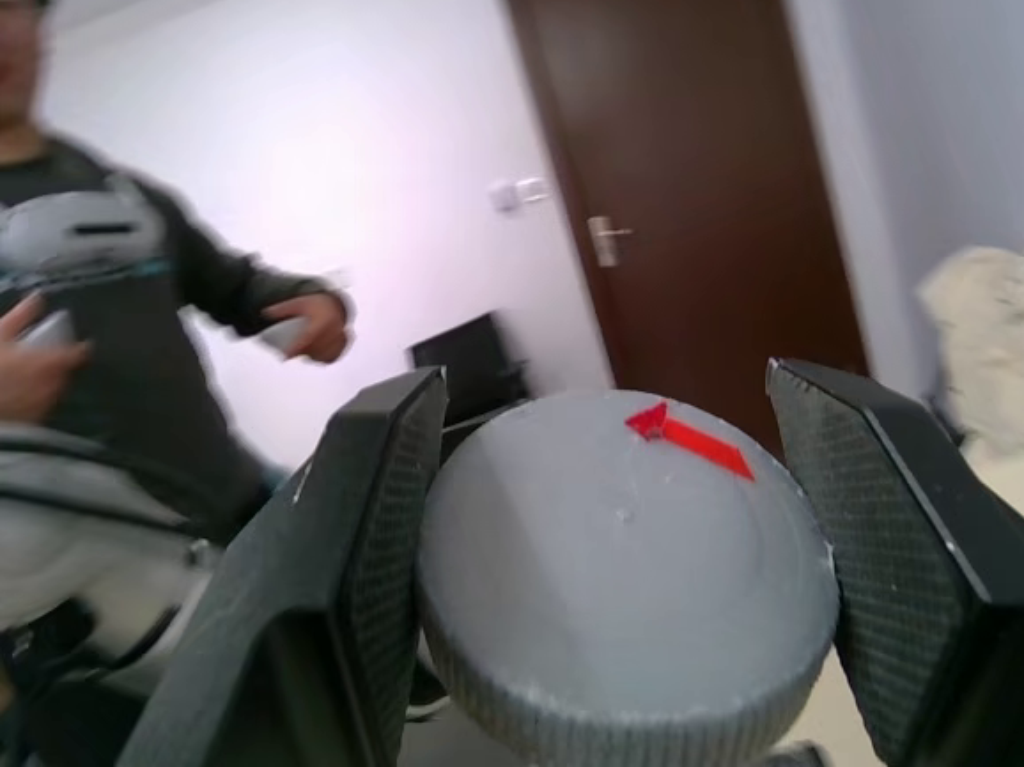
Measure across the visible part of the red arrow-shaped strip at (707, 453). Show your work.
True size: about 1.6 cm
Edges: (642, 412), (749, 479)
Size in the image = sqrt((749 - 642)^2 + (479 - 412)^2) = 126 px
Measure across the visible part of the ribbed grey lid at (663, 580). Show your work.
True size: about 4.5 cm
Edges: (420, 580), (833, 580)
Size in the image = 833 - 420 = 413 px
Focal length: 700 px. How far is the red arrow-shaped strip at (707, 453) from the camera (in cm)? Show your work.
Depth = focal length * true size / size in the image = 700 * 1.6 / 126 = 8.9 cm
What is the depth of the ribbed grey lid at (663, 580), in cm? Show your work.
Depth = focal length * true size / size in the image = 700 * 4.5 / 413 = 7.6 cm
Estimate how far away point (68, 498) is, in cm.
26.2
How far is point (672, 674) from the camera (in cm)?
6.6
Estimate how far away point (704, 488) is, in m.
0.083
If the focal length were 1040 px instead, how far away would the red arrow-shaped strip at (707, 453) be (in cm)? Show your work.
Depth = focal length * true size / size in the image = 1040 * 1.6 / 126 = 13.2 cm
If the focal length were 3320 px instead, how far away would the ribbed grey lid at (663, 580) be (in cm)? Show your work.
Depth = focal length * true size / size in the image = 3320 * 4.5 / 413 = 36.2 cm
